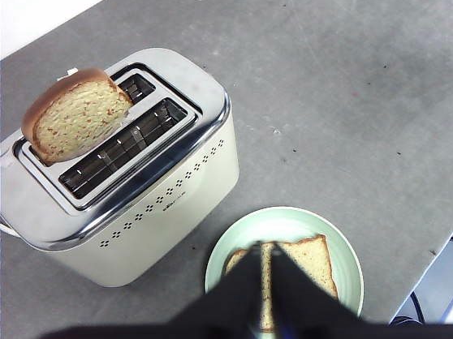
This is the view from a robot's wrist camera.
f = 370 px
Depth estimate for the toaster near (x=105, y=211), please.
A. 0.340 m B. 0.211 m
A
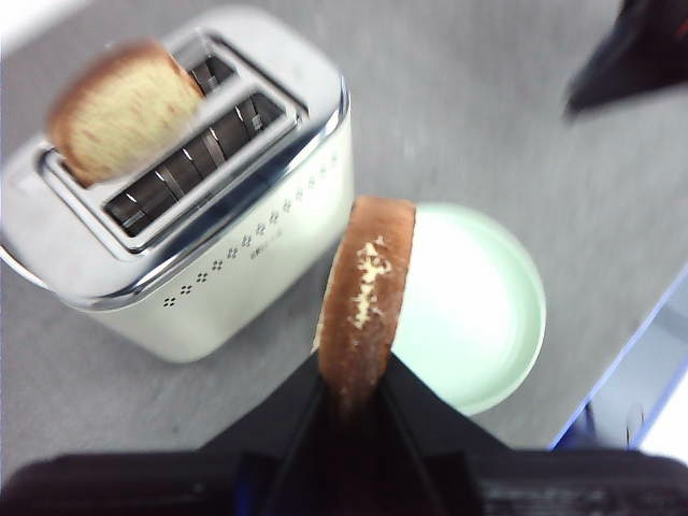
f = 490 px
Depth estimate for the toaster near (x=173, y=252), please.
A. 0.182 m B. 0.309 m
B
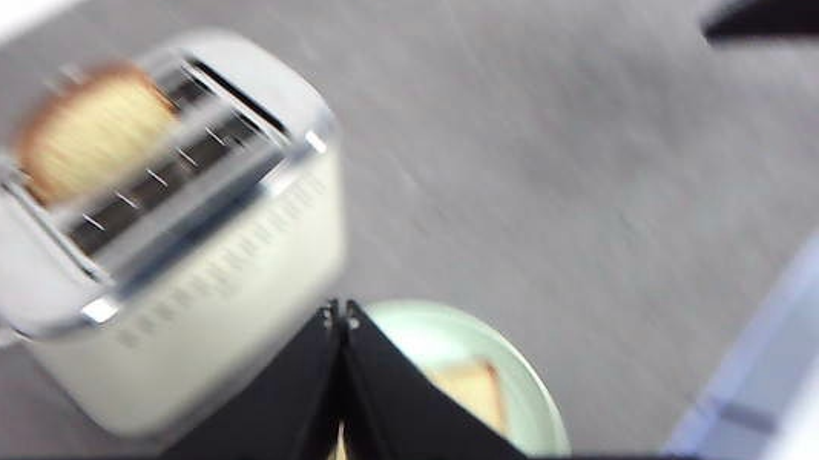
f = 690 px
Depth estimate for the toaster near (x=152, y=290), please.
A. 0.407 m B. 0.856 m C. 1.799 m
A
